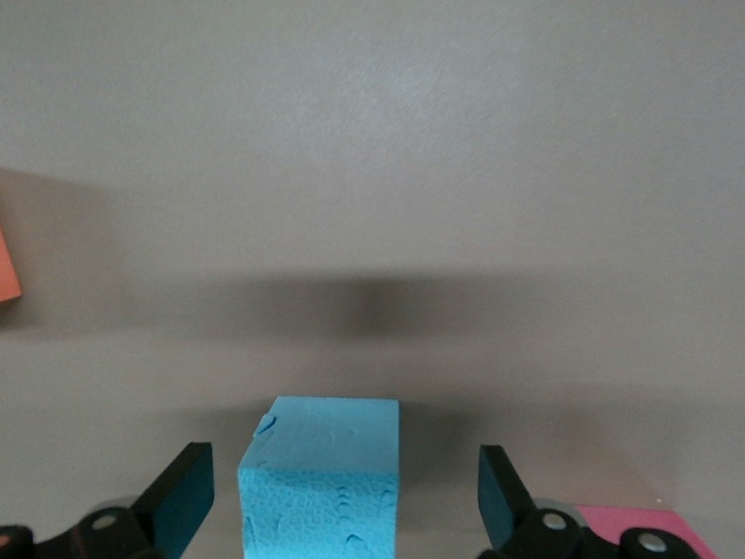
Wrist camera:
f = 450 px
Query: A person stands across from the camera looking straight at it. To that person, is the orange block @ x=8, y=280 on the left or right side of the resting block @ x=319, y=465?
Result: right
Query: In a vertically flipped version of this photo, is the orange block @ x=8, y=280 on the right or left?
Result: left
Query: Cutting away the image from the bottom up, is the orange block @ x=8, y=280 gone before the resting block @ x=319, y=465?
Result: no
